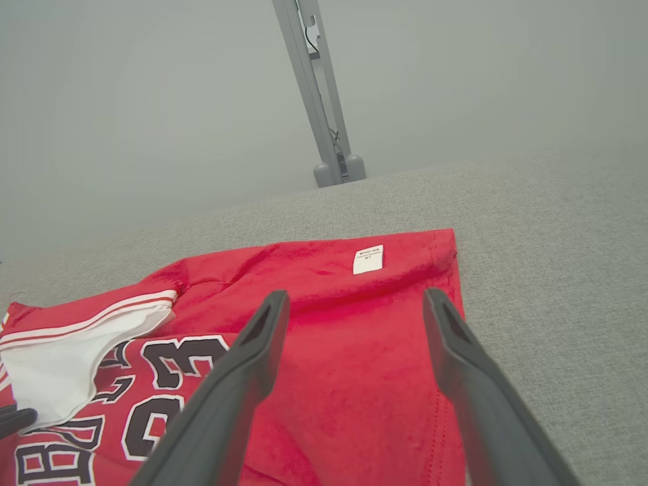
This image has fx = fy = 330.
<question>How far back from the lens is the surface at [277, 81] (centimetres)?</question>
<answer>I'd say 63.3 centimetres.</answer>
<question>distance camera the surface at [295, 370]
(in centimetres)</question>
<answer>Its depth is about 19.0 centimetres.</answer>
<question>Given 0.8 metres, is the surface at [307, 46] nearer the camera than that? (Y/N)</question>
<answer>Y</answer>
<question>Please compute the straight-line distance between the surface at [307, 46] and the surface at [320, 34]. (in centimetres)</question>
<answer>Roughly 3.2 centimetres.</answer>
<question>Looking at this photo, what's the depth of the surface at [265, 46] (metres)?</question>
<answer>That's 0.596 metres.</answer>
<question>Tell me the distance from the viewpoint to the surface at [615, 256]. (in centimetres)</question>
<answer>Close to 23.5 centimetres.</answer>
